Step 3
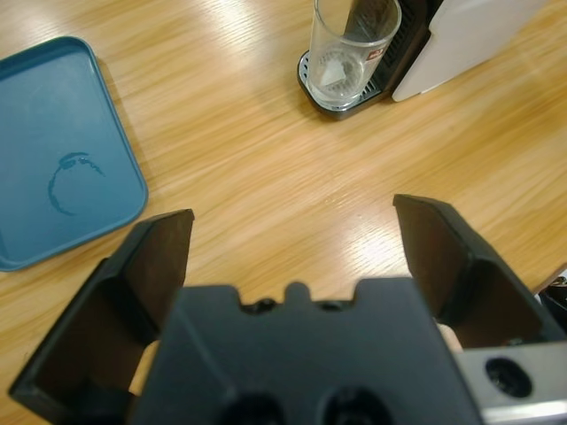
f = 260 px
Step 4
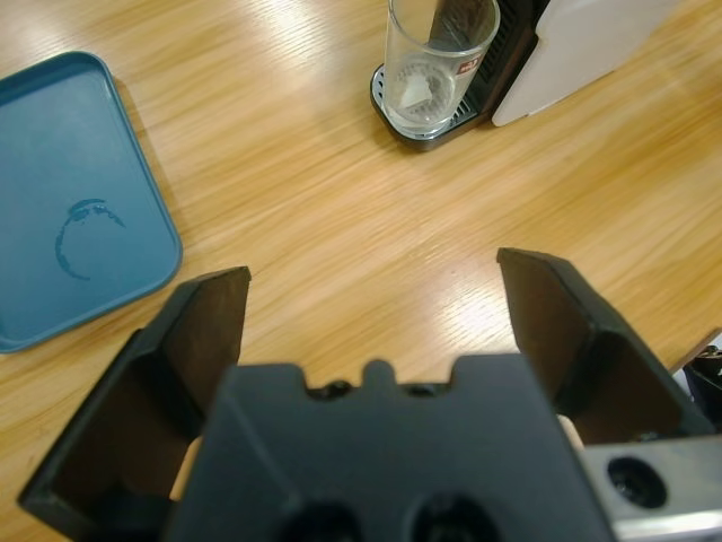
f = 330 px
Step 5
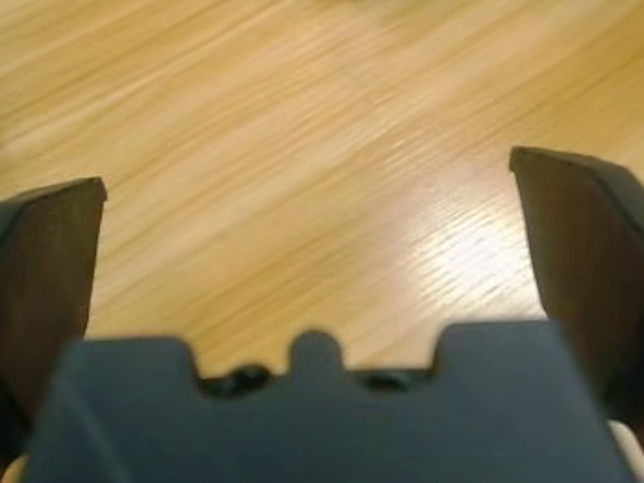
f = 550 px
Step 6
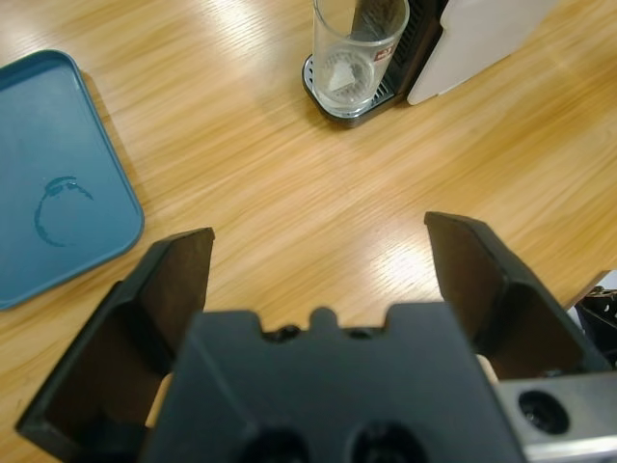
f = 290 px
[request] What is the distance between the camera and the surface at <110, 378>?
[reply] Estimated at 6.8 cm.
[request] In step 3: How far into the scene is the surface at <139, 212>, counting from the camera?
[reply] Maybe 27.0 cm.
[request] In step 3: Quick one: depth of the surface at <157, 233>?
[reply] I'd say 9.2 cm.
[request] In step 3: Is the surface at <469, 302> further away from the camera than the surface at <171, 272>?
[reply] No
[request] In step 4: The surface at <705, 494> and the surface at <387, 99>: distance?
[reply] Around 29.4 cm, point to point.
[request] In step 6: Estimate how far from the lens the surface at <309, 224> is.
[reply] 29.2 cm.
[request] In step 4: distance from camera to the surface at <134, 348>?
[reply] That's 7.4 cm.
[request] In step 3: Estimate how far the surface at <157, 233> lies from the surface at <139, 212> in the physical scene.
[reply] approx 21.0 cm
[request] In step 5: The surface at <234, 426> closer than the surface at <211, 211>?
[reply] Yes
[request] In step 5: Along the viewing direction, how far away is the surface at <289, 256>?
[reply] About 28.5 cm.
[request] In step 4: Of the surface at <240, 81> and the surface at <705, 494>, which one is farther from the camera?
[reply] The more distant is the surface at <240, 81>.
